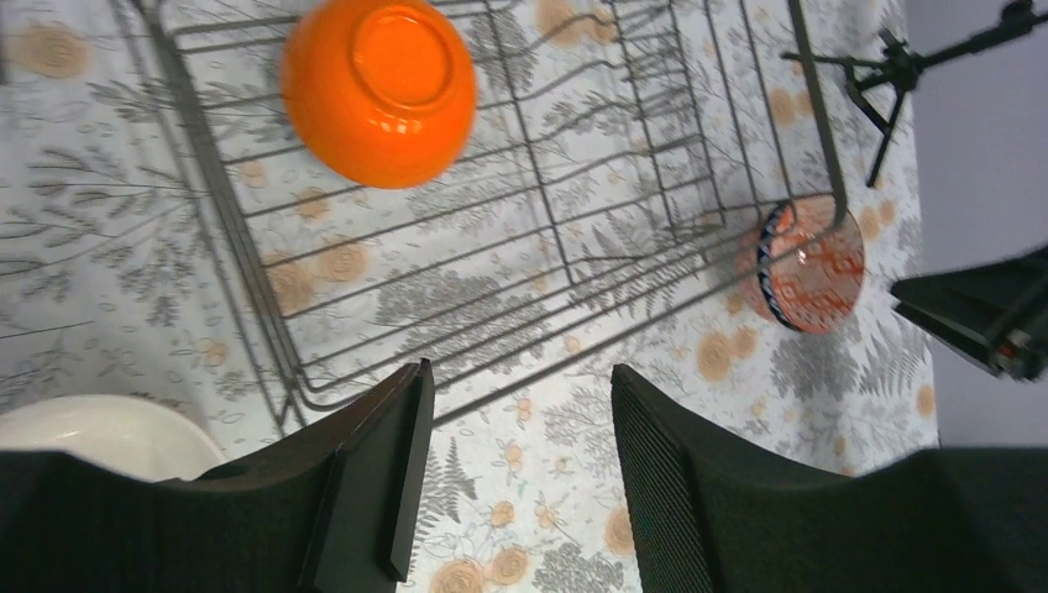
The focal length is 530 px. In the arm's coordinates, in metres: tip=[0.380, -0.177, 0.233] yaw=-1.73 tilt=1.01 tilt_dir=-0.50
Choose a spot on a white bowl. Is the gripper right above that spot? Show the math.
White bowl: at (129, 435)
Spot straight below the gripper: (363, 345)
Offset right in the picture: about -0.121 m
Offset up in the picture: about -0.046 m
Picture right, in the arm's axes = (cos(yaw), sin(yaw)) = (cos(-1.73), sin(-1.73)) = (-0.159, -0.987)
Picture up, in the arm's axes = (-sin(yaw), cos(yaw)) = (0.987, -0.159)
Move = offset right * picture right + offset up * picture up = -0.121 * (-0.159, -0.987) + (-0.046) * (0.987, -0.159) = (-0.026, 0.127) m
Goal = tip + move = (0.380, -0.177) + (-0.026, 0.127) = (0.354, -0.050) m
Length of the move = sqrt((-0.026)^2 + 0.127^2) = 0.130 m
Lined up (within 0.02 m)? 0.130 >= 0.02, so no
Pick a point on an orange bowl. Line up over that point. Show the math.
Orange bowl: at (376, 67)
Spot straight below the gripper: (363, 345)
Offset right in the picture: about -0.012 m (measured parallel to the ground, though from here the point appears right of the landing spot)
Offset up in the picture: about 0.145 m
Picture right, in the arm's axes = (cos(yaw), sin(yaw)) = (cos(-1.73), sin(-1.73)) = (-0.159, -0.987)
Picture up, in the arm's axes = (-sin(yaw), cos(yaw)) = (0.987, -0.159)
Move = offset right * picture right + offset up * picture up = -0.012 * (-0.159, -0.987) + 0.145 * (0.987, -0.159) = (0.145, -0.011) m
Goal = tip + move = (0.380, -0.177) + (0.145, -0.011) = (0.525, -0.188) m
Length of the move = sqrt(0.145^2 + (-0.011)^2) = 0.145 m
Lined up before moving (within 0.02 m)? 0.145 >= 0.02, so no
